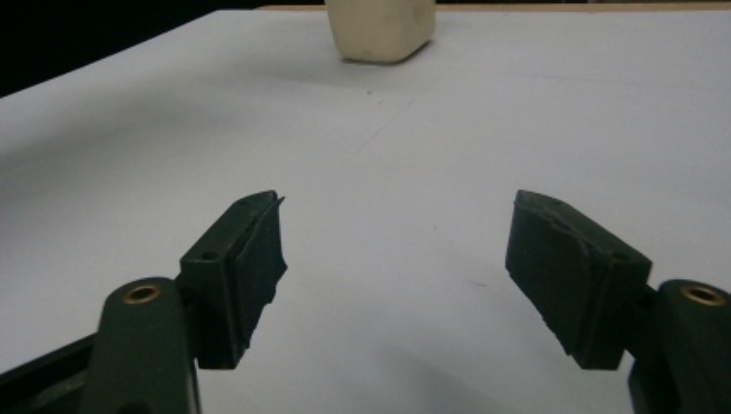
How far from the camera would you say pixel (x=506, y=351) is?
Around 13.1 centimetres.
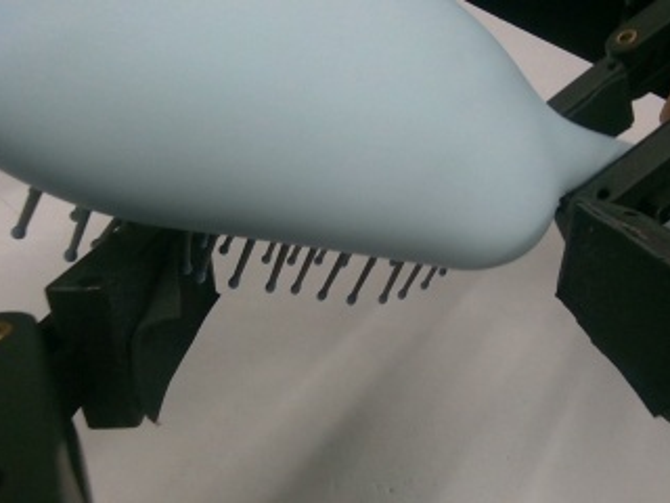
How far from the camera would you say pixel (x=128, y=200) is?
Around 7.3 centimetres.
